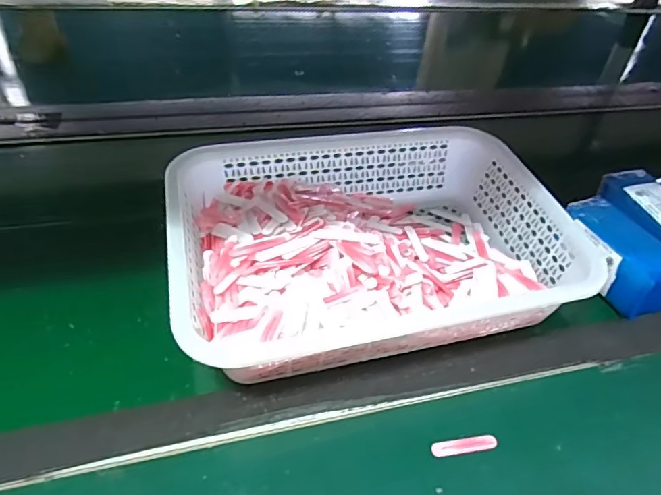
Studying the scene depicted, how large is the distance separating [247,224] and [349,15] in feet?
2.501

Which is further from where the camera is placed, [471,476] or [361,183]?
[361,183]

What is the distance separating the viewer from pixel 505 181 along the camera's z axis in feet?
1.777

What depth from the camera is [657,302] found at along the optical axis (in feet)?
1.519

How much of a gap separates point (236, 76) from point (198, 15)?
275mm

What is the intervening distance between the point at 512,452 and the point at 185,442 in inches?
9.58

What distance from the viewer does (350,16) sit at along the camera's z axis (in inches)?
41.80

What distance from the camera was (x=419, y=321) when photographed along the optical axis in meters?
0.427

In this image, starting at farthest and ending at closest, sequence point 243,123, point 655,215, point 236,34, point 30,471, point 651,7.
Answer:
1. point 651,7
2. point 236,34
3. point 243,123
4. point 655,215
5. point 30,471

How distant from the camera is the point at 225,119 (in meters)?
0.711

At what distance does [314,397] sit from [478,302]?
17.8 centimetres

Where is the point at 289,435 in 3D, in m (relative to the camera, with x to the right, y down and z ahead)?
(-0.031, 0.142, 0.383)

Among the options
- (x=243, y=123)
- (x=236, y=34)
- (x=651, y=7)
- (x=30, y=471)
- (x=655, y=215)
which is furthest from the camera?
(x=651, y=7)

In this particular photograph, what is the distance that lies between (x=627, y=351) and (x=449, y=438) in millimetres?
209

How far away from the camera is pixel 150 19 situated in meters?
0.980

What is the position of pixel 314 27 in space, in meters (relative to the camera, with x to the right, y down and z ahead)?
(-0.030, -0.443, 1.019)

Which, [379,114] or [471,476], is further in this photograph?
[379,114]

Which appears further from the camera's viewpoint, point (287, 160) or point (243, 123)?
point (243, 123)

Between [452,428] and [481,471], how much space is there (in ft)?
0.124

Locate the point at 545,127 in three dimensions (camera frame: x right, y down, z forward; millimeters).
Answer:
(957, -535, 2178)

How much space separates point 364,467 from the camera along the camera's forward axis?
1.202ft

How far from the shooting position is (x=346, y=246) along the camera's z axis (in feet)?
1.469

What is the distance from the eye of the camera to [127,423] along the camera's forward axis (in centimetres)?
38.7
